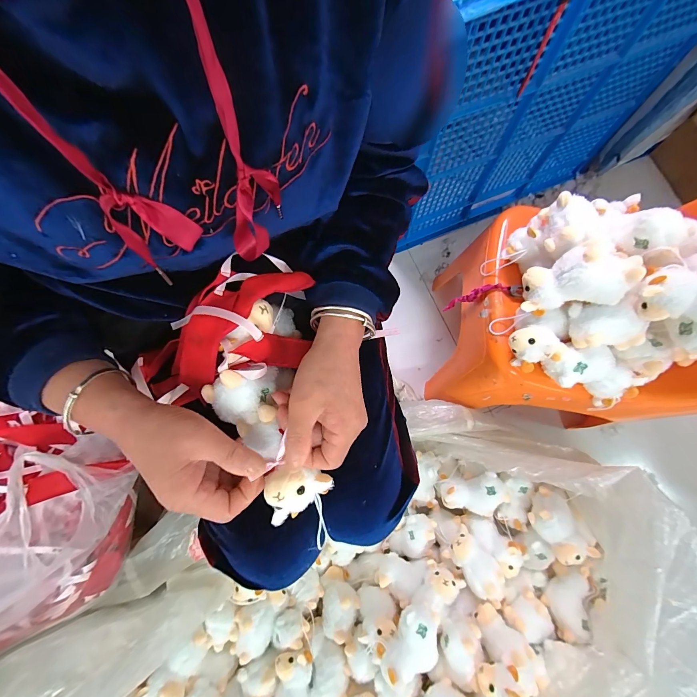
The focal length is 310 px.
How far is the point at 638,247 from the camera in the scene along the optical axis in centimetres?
39.8

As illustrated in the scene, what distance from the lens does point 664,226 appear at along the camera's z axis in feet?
1.228

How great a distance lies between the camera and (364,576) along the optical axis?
650 mm

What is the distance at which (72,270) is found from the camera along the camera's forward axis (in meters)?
0.244

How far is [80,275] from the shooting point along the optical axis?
9.81 inches

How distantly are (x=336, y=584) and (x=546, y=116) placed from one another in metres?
1.036

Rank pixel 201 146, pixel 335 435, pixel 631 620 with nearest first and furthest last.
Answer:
pixel 201 146 → pixel 335 435 → pixel 631 620

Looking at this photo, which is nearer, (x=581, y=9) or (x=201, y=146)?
(x=201, y=146)

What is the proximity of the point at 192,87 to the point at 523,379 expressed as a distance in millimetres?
511

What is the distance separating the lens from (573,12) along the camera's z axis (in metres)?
0.431

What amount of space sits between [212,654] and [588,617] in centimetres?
66.9

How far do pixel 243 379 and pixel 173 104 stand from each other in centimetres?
21.1

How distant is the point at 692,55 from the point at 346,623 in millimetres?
1264

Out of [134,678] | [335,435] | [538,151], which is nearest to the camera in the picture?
[335,435]

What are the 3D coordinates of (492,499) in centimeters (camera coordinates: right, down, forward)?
(28.4, 29.7, 61.5)

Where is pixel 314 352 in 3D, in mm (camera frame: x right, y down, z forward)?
(-31, 4, 289)

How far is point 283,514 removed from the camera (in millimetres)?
300

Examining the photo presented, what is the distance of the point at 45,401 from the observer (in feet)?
0.861

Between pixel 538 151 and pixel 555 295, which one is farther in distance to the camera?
pixel 538 151

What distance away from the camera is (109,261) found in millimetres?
234

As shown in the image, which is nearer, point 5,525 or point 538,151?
point 5,525

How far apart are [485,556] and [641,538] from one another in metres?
0.252

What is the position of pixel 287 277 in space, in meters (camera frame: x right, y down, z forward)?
(-0.062, -0.072, 0.316)
